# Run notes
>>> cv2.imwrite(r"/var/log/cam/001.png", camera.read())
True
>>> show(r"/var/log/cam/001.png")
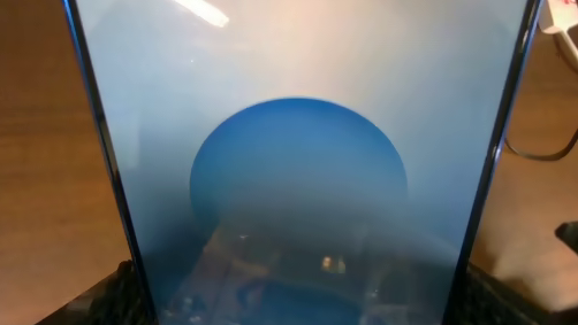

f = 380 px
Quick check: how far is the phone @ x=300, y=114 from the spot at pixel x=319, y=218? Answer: The spot at pixel x=319, y=218 lies at a distance from the phone @ x=300, y=114 of about 2.3 centimeters.
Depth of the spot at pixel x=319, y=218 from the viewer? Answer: In this image, the depth of the spot at pixel x=319, y=218 is roughly 7.8 centimeters.
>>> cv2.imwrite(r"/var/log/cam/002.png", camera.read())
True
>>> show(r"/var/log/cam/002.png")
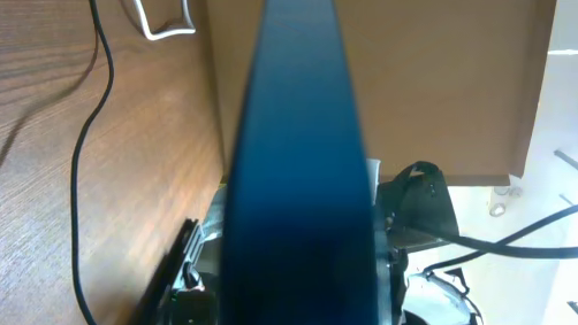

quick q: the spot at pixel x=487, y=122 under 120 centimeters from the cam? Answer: yes
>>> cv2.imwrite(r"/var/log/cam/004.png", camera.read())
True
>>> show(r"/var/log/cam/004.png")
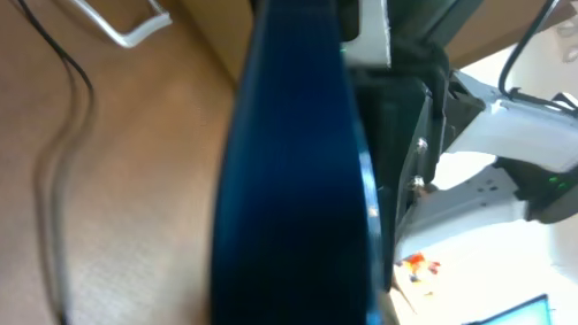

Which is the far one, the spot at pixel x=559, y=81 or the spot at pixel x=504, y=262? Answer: In this photo, of the spot at pixel x=559, y=81 and the spot at pixel x=504, y=262, the more distant one is the spot at pixel x=504, y=262.
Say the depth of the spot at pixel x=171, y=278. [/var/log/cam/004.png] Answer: The spot at pixel x=171, y=278 lies at roughly 38.4 centimeters from the camera.
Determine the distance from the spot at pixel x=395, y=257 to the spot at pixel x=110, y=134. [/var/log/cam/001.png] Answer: The real-world distance between the spot at pixel x=395, y=257 and the spot at pixel x=110, y=134 is approximately 6.3 centimeters.
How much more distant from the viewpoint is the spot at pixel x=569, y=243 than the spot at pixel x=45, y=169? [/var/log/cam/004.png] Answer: The front-to-back separation from the spot at pixel x=45, y=169 back to the spot at pixel x=569, y=243 is 288.1 centimeters.
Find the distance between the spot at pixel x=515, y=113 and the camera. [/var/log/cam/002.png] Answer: The estimated depth of the spot at pixel x=515, y=113 from the camera is 89.9 centimeters.
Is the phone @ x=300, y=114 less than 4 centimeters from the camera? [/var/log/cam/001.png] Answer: no
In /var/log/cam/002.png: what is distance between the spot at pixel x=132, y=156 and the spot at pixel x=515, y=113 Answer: The distance from the spot at pixel x=132, y=156 to the spot at pixel x=515, y=113 is 87.4 centimeters.
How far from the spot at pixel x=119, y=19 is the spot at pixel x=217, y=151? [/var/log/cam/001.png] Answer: From the spot at pixel x=217, y=151 to the spot at pixel x=119, y=19 it is 2.8 centimeters.
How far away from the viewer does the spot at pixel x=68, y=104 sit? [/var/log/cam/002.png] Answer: The spot at pixel x=68, y=104 sits 36.5 centimeters from the camera.
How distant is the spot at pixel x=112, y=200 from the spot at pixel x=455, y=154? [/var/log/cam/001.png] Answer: The distance from the spot at pixel x=455, y=154 to the spot at pixel x=112, y=200 is 41.6 centimeters.
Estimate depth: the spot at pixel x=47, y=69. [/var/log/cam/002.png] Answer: The spot at pixel x=47, y=69 appears at a camera distance of 33.6 centimeters.
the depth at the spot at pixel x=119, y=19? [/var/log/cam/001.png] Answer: The depth at the spot at pixel x=119, y=19 is 6.2 centimeters.
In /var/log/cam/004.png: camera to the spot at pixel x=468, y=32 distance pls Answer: The distance between the lens and the spot at pixel x=468, y=32 is 84.7 centimeters.
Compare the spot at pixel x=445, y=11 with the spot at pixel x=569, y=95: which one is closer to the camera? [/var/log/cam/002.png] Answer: Comparing the spot at pixel x=445, y=11 with the spot at pixel x=569, y=95, the nearer to the camera is the spot at pixel x=445, y=11.
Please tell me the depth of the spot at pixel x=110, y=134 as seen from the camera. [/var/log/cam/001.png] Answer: The spot at pixel x=110, y=134 appears at a camera distance of 7.1 centimeters.
